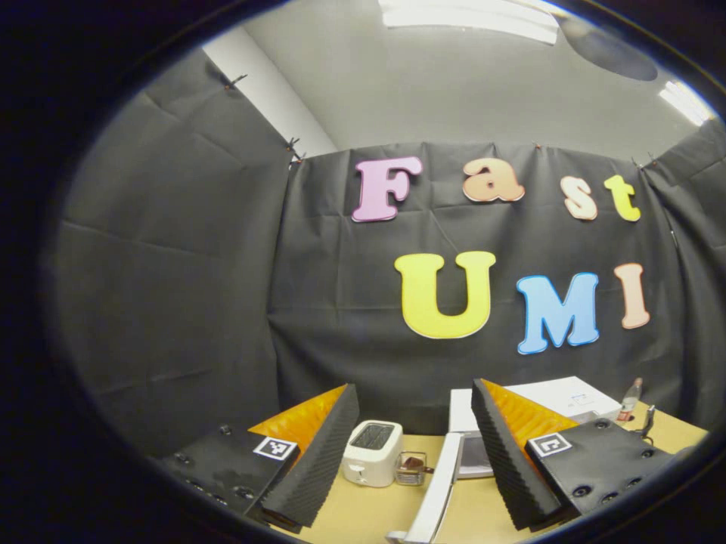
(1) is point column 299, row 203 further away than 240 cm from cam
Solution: no
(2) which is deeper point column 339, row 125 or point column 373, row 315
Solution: point column 339, row 125
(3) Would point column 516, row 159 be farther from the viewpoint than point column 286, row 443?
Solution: yes
